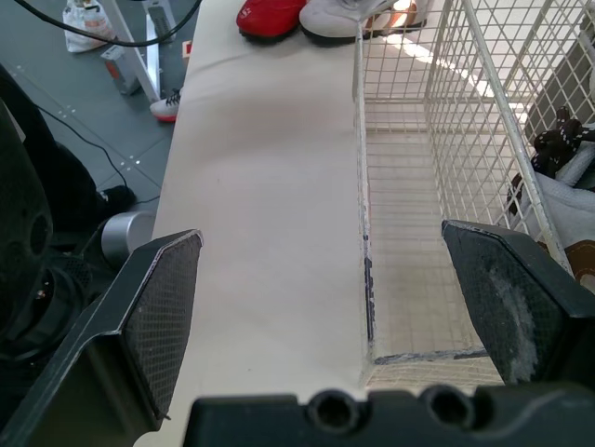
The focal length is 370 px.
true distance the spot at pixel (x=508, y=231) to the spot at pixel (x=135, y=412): 8.6 cm
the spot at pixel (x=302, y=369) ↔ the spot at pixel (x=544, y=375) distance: 20.3 cm
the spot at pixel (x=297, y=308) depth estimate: 27.0 cm
